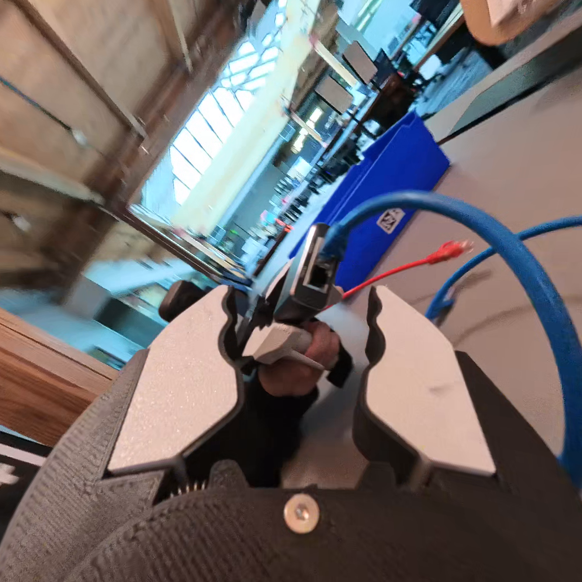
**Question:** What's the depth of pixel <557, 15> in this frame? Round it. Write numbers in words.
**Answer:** two hundred twenty-two centimetres

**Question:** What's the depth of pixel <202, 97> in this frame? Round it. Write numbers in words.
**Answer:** five hundred seven centimetres

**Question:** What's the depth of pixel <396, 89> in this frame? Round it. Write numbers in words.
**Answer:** three hundred thirty centimetres

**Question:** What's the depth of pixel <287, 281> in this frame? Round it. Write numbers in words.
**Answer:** nineteen centimetres

